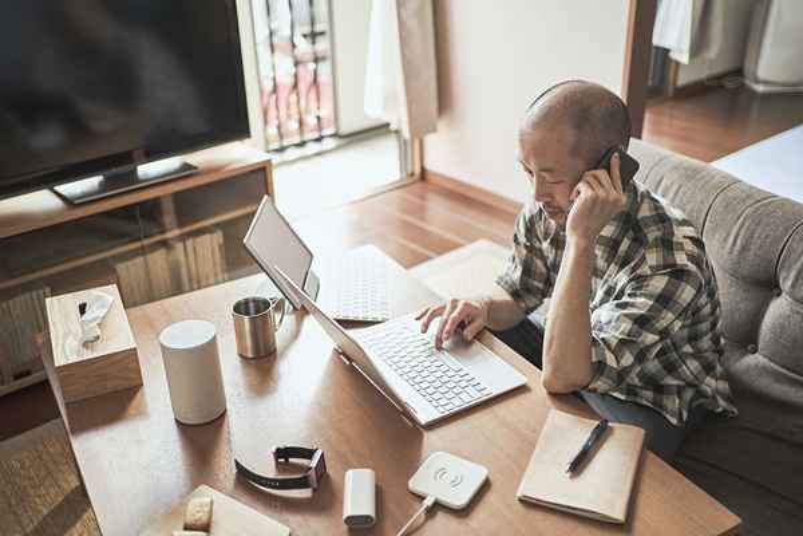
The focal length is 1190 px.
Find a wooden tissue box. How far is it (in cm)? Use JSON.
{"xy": [91, 357], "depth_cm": 182.0}
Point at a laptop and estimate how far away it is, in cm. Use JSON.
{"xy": [416, 363], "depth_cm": 188.1}
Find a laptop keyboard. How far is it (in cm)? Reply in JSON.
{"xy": [424, 366], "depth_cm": 187.5}
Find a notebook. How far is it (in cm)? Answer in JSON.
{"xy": [593, 475], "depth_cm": 162.5}
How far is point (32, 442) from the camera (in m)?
2.568
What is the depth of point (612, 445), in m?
1.672
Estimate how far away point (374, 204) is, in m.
3.886
